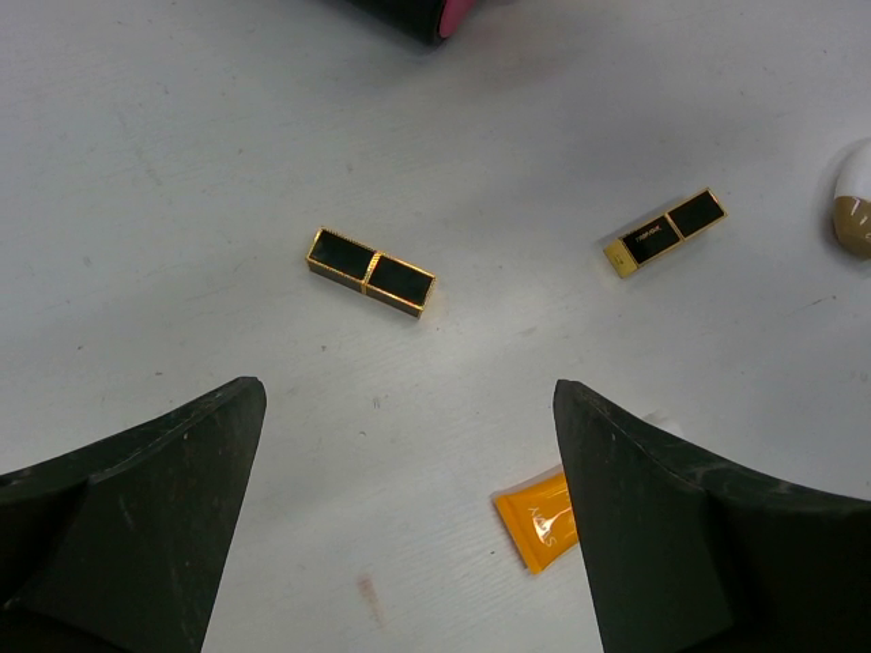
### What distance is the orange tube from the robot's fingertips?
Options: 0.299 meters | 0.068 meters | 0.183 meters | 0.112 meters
0.183 meters

